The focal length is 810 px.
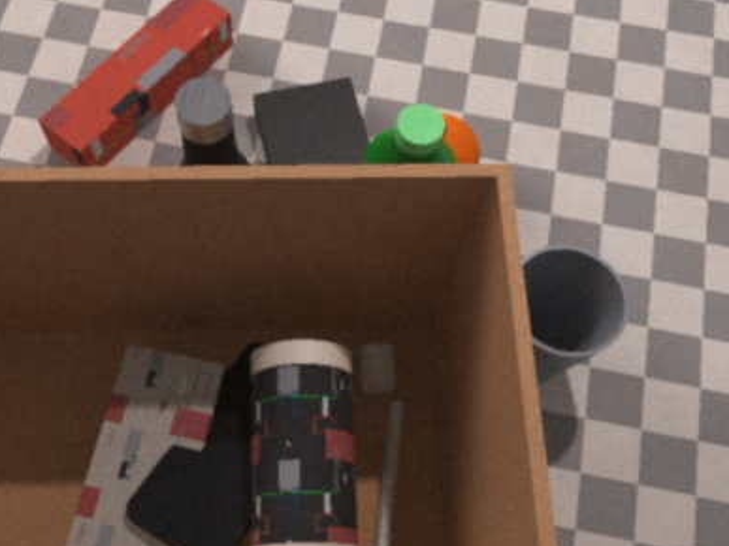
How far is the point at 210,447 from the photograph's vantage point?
50.9 centimetres

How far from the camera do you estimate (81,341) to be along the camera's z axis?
0.601 m

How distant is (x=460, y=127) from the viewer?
0.645 metres

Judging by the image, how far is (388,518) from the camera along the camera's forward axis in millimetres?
557

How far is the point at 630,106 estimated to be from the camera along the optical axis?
2.435 ft

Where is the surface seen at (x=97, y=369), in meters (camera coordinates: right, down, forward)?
(-0.203, 0.073, 0.593)

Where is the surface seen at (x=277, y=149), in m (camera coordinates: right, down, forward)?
(-0.071, -0.098, 0.661)

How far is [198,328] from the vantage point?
611 mm

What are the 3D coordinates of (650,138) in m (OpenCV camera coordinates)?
(0.242, -0.112, 0.730)

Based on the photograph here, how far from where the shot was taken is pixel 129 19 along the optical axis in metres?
0.737

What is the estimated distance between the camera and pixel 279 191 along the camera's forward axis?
1.434 ft

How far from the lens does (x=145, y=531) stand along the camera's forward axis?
1.566 feet
